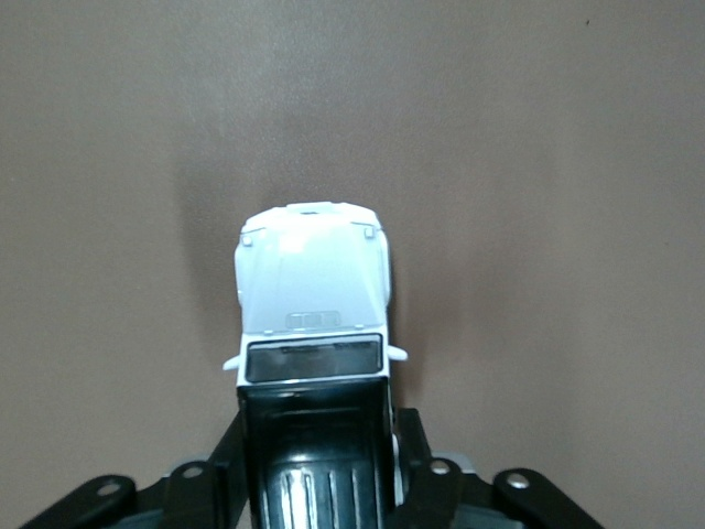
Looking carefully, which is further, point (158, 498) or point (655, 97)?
point (655, 97)

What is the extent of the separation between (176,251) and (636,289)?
18.1 cm

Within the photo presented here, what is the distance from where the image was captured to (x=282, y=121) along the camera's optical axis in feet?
0.523

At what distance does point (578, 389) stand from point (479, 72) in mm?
131

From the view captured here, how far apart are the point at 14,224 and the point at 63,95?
5.2 centimetres

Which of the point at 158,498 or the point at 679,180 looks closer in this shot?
the point at 158,498

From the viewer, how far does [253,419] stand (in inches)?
4.83

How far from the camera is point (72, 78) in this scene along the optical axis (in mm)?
157

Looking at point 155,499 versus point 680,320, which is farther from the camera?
point 680,320

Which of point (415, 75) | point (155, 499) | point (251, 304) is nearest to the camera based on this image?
point (155, 499)

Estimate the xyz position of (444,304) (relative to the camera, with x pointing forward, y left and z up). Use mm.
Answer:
(168, -35, -14)

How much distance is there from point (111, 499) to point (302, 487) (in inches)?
1.92

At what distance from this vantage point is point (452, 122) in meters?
0.160

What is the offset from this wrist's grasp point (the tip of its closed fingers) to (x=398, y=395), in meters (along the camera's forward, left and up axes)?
(0.007, -0.027, 0.012)

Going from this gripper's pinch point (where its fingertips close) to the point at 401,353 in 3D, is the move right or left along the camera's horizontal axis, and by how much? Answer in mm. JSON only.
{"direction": "right", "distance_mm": 26}

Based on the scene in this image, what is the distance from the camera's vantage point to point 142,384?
16.9 cm

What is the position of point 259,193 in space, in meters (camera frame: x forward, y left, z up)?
(0.162, 0.037, 0.029)

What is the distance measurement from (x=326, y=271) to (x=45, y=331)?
0.119 m

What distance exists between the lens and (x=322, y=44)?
0.157m

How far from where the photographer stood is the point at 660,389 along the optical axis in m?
0.173

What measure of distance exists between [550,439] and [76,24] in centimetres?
24.2

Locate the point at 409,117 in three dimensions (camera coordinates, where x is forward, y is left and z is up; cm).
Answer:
(16.0, -2.0, 5.7)

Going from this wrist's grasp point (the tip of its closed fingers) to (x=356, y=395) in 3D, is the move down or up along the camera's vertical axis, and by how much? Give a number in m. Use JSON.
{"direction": "up", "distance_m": 0.026}

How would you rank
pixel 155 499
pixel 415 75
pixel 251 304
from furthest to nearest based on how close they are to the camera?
pixel 415 75 > pixel 251 304 > pixel 155 499

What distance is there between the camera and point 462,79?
159 mm

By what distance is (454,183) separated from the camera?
0.534 feet

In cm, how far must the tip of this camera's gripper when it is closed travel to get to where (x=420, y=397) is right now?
3.8
